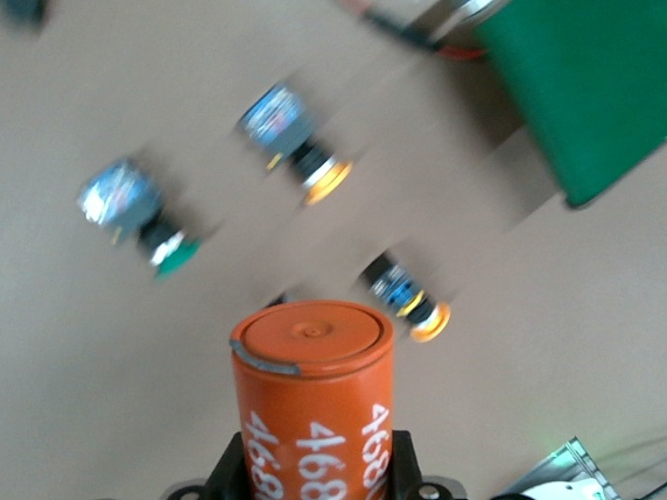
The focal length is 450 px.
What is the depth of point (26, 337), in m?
0.344
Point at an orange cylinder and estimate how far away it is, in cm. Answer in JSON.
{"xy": [313, 360], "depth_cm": 11.2}
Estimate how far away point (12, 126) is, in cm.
29.0
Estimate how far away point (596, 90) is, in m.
0.298
